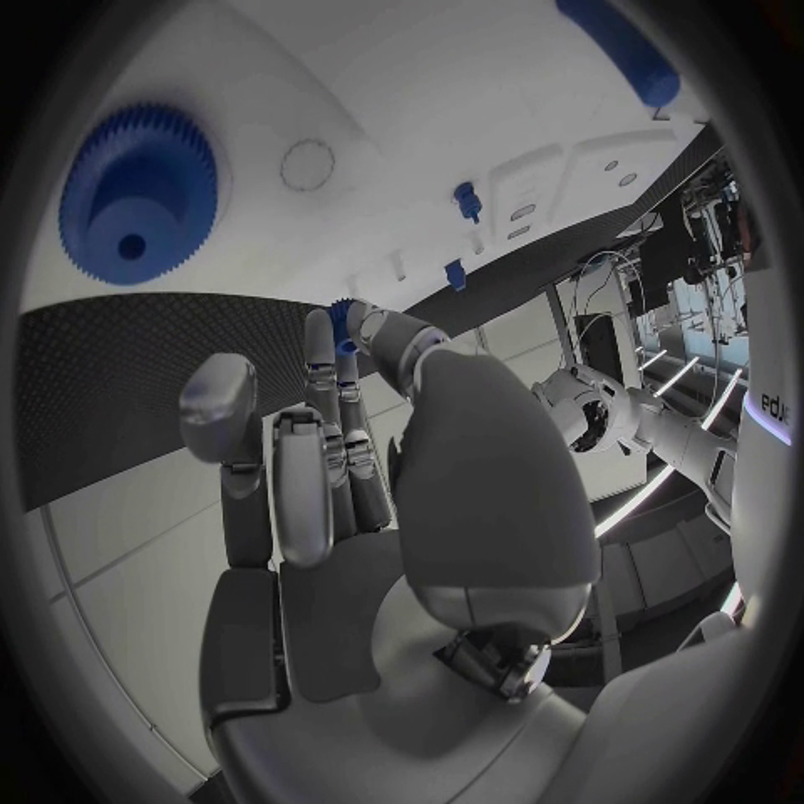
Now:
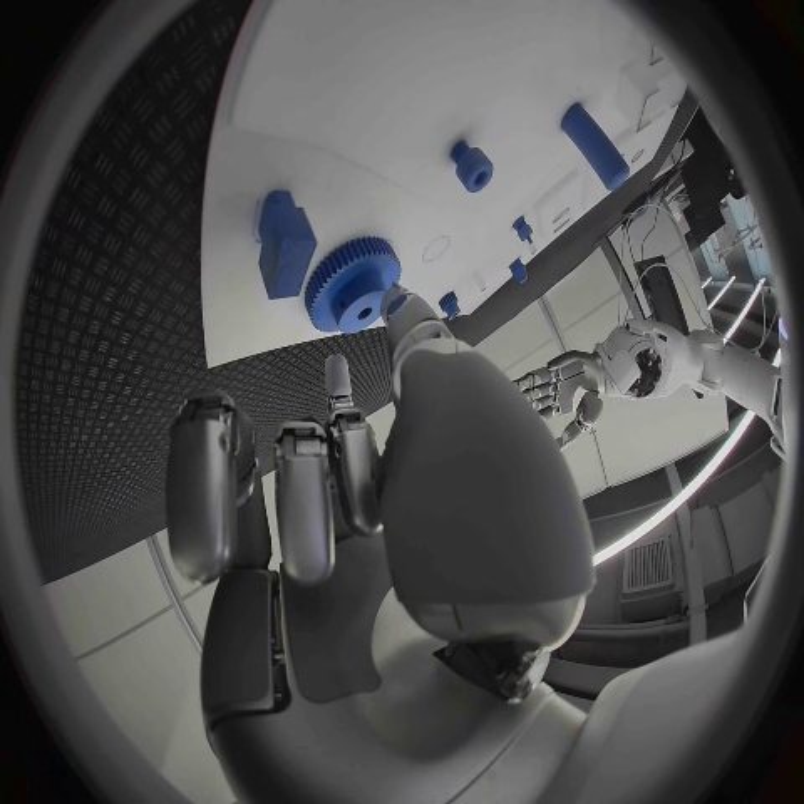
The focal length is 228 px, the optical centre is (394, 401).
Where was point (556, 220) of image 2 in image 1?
[515, 218]
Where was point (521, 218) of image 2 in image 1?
[469, 185]
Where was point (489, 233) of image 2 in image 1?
[419, 190]
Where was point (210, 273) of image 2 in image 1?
out of view
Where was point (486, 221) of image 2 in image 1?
[413, 161]
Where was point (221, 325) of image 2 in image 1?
out of view
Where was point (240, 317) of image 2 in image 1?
out of view
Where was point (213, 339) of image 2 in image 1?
out of view
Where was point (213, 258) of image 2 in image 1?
out of view
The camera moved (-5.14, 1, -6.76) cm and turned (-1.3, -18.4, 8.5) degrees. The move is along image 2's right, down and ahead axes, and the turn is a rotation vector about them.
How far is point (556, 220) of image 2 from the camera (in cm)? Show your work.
Same point in image 1: (515, 218)
Lens distortion: too large to triangulate
Estimated depth: about 19.2 cm
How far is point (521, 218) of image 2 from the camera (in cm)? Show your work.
Same point in image 1: (469, 185)
Lens distortion: too large to triangulate
Estimated depth: about 17.0 cm
